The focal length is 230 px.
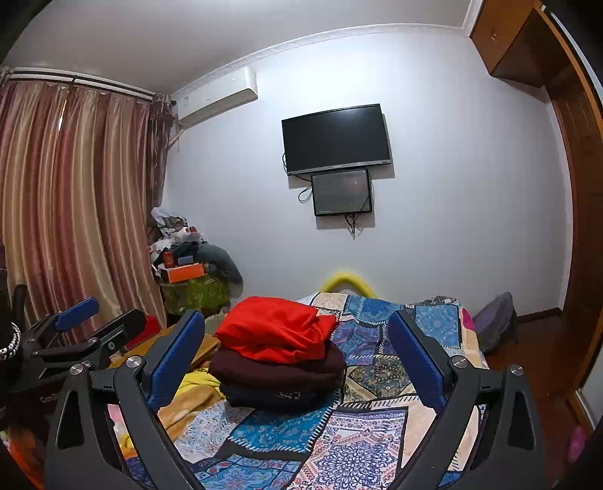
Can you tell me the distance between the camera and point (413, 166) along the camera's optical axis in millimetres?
1333

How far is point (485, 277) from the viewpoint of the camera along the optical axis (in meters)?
1.256

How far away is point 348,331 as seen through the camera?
0.755 m

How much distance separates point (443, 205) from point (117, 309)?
8.031 ft

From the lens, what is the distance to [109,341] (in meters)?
0.095

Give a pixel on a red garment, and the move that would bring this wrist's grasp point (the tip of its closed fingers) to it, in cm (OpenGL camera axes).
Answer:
[274, 326], offset (-4.2, -12.2, -33.3)

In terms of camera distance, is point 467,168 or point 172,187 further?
point 172,187

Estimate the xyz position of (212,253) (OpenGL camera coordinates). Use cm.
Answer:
(-61.7, -2.7, -167.5)

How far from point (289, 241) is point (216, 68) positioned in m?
1.785

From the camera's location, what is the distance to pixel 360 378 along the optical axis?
49.3cm

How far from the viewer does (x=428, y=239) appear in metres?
1.381

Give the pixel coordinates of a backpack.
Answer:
[494,320]

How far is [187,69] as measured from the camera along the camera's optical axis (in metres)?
1.480

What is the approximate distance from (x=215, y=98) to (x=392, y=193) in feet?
5.210

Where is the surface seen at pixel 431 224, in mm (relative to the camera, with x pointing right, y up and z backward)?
(919, 170, -1358)

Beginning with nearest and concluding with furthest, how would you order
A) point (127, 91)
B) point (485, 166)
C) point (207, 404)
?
point (207, 404), point (485, 166), point (127, 91)

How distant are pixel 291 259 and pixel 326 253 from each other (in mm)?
269

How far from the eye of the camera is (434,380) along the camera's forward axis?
7.4 centimetres

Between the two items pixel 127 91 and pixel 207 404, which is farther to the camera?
pixel 127 91
